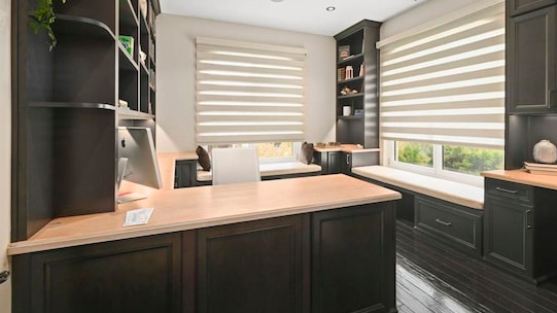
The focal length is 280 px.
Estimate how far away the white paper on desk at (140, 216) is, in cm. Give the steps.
Endpoints: (123, 225), (153, 208)
Actual span ≈ 17.0 cm
Span in pixels = √((153 − 123)² + (225 − 208)²) = 34 px
Distance from the camera = focal length × actual span ÷ span in pixels = 280 × 17.0 ÷ 34 = 140.0 cm
